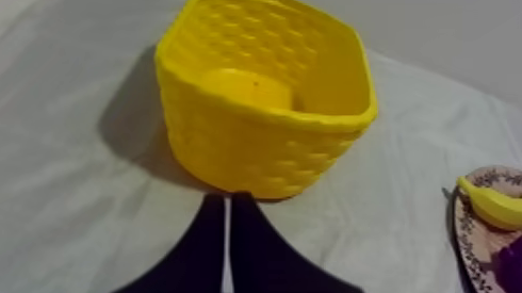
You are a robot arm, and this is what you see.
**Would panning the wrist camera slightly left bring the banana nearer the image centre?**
no

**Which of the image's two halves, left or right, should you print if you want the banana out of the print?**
left

